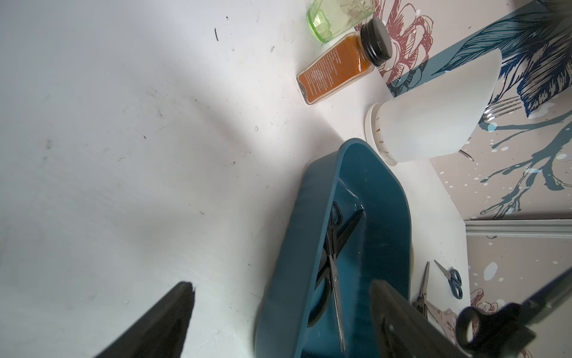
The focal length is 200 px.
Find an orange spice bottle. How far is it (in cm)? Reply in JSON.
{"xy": [362, 50], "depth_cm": 21.1}
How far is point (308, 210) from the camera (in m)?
0.196
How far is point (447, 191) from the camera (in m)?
0.735
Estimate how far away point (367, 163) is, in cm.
25.2
